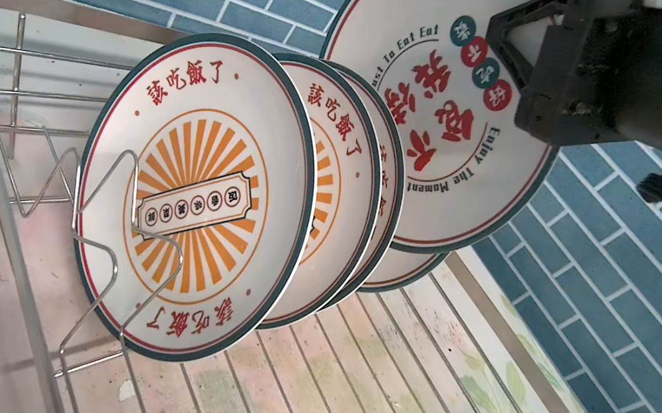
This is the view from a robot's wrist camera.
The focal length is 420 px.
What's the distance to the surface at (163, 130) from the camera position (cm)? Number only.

27.7

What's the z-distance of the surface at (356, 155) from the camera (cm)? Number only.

27.1

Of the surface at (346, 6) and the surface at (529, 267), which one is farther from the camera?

surface at (529, 267)

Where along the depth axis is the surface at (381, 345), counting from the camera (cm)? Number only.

39.3

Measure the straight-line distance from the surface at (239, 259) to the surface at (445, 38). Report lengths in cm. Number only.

19.9

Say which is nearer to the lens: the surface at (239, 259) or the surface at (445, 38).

surface at (239, 259)

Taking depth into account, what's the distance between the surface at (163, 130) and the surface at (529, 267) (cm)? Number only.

62.0

